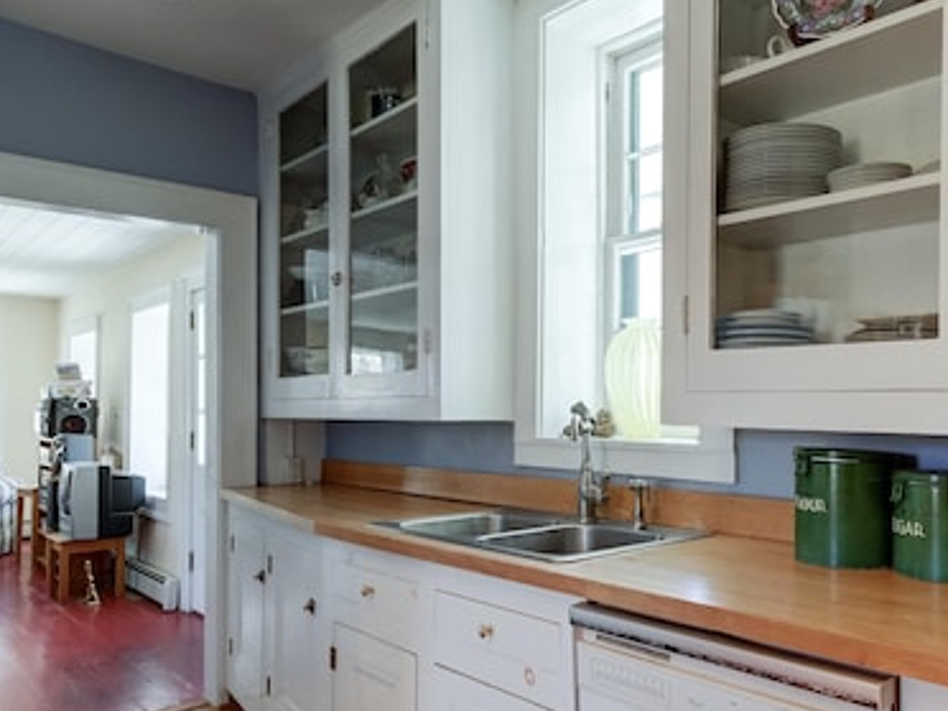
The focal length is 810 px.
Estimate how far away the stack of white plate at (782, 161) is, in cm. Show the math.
Edges: (722, 172), (843, 150)
Actual size ~ 24.5 cm
Size in pixels = sqrt((843 - 722)**2 + (172 - 150)**2) = 123 px
Depth = focal length * actual size / size in pixels = 810 * 24.5 / 123 = 161.3 cm
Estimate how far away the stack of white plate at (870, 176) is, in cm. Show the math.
Edges: (826, 182), (911, 164)
Actual size ~ 15.9 cm
Size in pixels = sqrt((911 - 826)**2 + (182 - 164)**2) = 87 px
Depth = focal length * actual size / size in pixels = 810 * 15.9 / 87 = 148.0 cm
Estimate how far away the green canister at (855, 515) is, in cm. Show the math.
Edges: (794, 465), (916, 465)
Actual size ~ 23.1 cm
Size in pixels = 916 - 794 = 122 px
Depth = focal length * actual size / size in pixels = 810 * 23.1 / 122 = 153.4 cm
